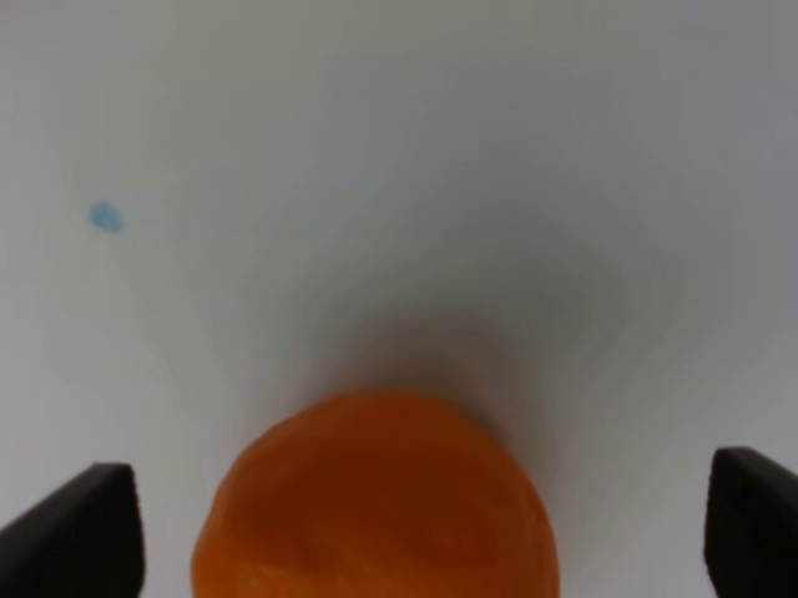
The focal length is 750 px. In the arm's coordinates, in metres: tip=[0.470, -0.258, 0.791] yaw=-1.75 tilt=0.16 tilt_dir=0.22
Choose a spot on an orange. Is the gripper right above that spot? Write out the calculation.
Orange: pixel (378, 495)
Spot straight below the gripper: (430, 414)
Offset right in the image ≈ -0.009 m
Offset up in the image ≈ -0.008 m
Image right, in the arm's axes = (cos(yaw), sin(yaw)) = (cos(-1.75), sin(-1.75)) = (-0.178, -0.984)
Image up, in the arm's axes = (-sin(yaw), cos(yaw)) = (0.984, -0.178)
Move = offset right · image right + offset up · image up = -0.009 · (-0.178, -0.984) + (-0.008) · (0.984, -0.178) = (-0.006, 0.010) m
New position = tip + move = (0.470, -0.258) + (-0.006, 0.010) = (0.464, -0.248) m
Distance to move = √((-0.006)² + 0.010²) = 0.012 m
Lined up (within 0.02 m)? 0.012 < 0.02, so yes
